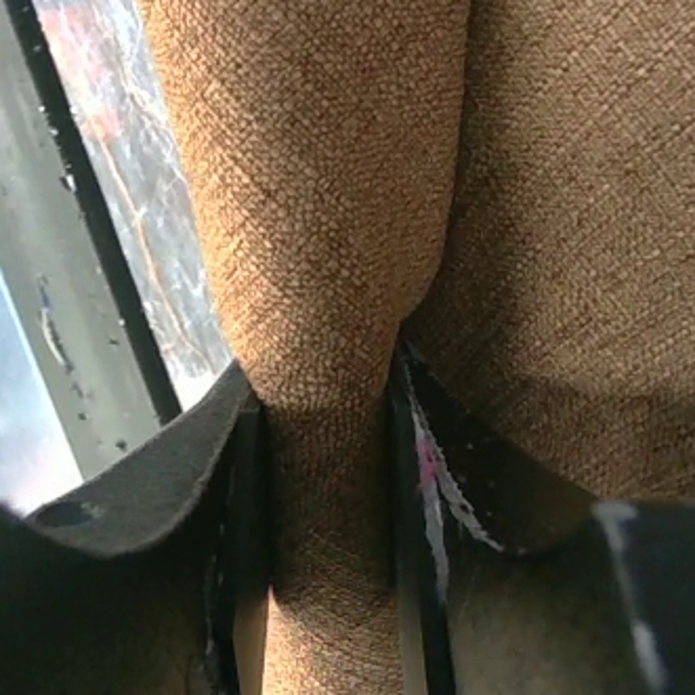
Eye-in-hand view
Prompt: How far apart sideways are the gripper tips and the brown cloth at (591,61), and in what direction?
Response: 3.3 centimetres to the right

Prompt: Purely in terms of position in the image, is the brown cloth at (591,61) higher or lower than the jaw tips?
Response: higher

